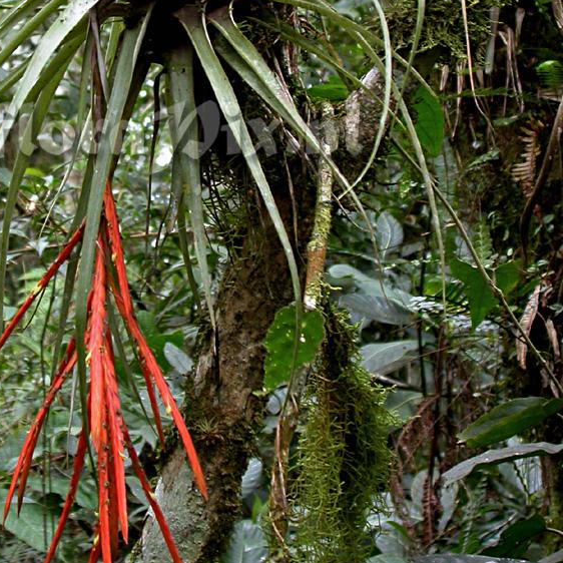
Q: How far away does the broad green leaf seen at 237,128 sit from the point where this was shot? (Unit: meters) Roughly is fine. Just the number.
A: 1.4
